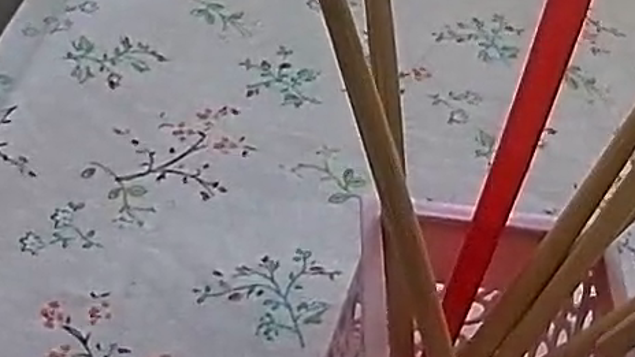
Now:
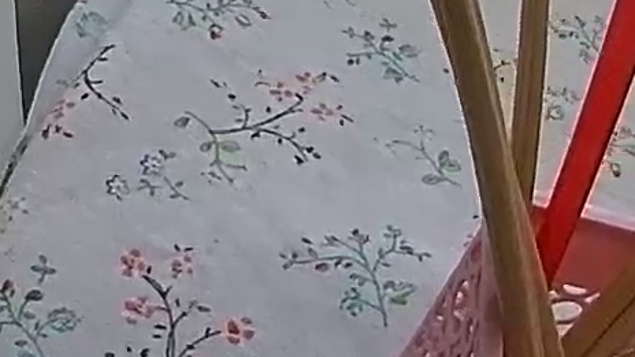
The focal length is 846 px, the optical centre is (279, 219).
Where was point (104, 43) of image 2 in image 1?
[8, 104]
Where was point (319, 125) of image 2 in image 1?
[223, 158]
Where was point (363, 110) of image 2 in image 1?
[265, 138]
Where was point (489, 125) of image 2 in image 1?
moved
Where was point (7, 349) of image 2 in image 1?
out of view
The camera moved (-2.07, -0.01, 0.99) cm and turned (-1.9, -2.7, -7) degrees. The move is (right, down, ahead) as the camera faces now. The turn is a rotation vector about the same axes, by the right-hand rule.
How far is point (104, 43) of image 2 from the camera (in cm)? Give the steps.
Match in image 1: (8, 104)
Lens distortion: too large to triangulate
Depth by eye ≈ 34.4 cm
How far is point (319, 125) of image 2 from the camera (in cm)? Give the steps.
Match in image 1: (223, 158)
Lens distortion: small
With the camera's turn undone = (223, 158) rotated by (1.9, 2.7, 7) degrees = (272, 126)
Disparity in x = 272 − 319 = -47 px
Pixels from centre = 272 − 279 = -7 px
Depth = (focal length × move right − pixels from centre × move ahead) / disparity = (846 × (-2.07) − (-7) × 0.99) / (-47) = (-1751.22 − (-6.93)) / (-47) = -1744.29 / (-47) = 37.1 cm
